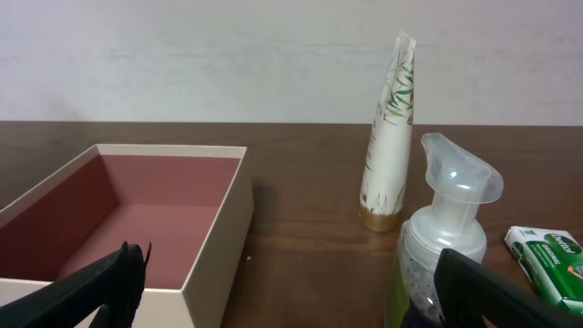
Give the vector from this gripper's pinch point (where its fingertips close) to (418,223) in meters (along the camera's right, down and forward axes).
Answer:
(0.077, 0.001, 0.079)

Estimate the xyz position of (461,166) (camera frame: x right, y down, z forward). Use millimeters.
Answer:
(88, 2, 150)

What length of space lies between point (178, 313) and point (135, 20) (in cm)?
54.4

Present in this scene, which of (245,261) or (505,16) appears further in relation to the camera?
(505,16)

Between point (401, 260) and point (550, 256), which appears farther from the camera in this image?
point (550, 256)

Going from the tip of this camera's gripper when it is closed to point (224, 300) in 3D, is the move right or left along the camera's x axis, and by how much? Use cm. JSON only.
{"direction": "left", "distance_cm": 5.7}

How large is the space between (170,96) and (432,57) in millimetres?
511

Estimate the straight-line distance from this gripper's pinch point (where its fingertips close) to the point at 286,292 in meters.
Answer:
0.203

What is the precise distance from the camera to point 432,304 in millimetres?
160

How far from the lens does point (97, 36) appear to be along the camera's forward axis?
563mm

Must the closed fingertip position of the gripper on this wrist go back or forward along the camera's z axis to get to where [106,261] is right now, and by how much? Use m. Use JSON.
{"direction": "back", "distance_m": 0.017}

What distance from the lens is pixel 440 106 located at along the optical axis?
56.9 cm

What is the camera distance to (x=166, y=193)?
380 millimetres

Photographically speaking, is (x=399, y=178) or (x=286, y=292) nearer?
(x=286, y=292)

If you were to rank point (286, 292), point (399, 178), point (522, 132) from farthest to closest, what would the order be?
point (522, 132), point (399, 178), point (286, 292)

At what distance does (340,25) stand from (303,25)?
6.3 centimetres

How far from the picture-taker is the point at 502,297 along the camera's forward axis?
0.067m

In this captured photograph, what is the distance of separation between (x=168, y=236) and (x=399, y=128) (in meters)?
0.278

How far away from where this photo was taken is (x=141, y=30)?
21.58 inches

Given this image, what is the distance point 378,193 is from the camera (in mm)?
315

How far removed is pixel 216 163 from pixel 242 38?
0.300m

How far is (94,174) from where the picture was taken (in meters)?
0.346

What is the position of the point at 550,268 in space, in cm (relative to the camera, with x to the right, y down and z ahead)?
(23.1, 9.3, 25.9)

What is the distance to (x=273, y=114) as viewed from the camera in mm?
610

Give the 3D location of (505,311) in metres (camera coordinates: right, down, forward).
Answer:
(0.049, 0.034, 0.066)

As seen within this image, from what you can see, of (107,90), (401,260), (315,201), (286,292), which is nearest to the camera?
(401,260)

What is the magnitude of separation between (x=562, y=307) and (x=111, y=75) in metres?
0.749
